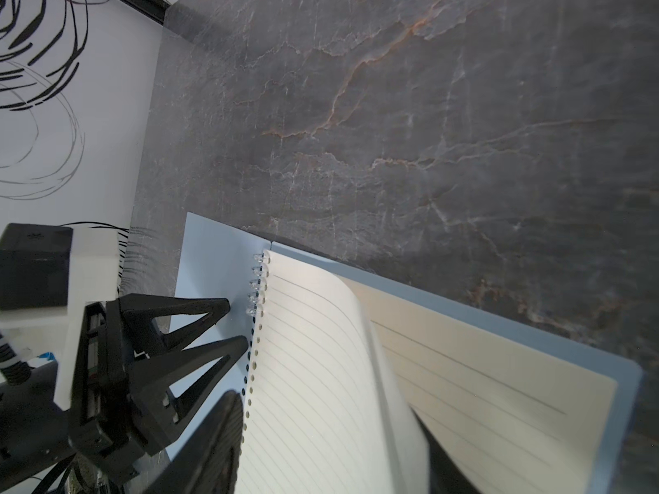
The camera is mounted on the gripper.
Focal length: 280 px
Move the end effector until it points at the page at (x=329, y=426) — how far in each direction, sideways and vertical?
0.009 metres right, then 0.070 metres down
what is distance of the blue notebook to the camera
around 0.101 metres
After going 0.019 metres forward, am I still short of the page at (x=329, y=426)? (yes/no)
yes
